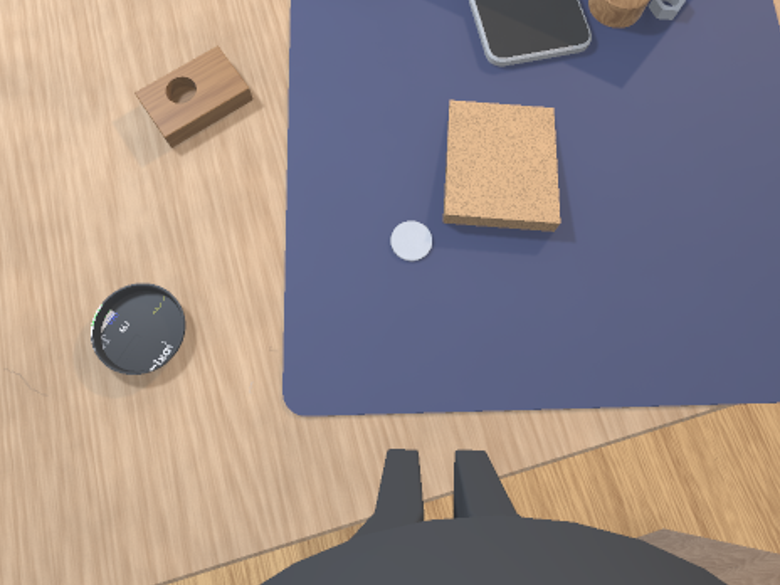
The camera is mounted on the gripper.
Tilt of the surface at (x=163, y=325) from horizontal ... 0 deg
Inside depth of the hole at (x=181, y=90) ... 1 cm
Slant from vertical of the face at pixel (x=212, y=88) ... 90 deg
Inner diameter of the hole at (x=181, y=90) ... 2 cm
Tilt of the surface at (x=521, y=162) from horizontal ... 10 deg
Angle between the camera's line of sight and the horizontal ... 76 deg
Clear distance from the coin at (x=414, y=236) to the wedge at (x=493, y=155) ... 1 cm
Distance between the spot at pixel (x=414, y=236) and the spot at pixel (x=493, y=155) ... 7 cm
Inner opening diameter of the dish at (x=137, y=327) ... 5 cm
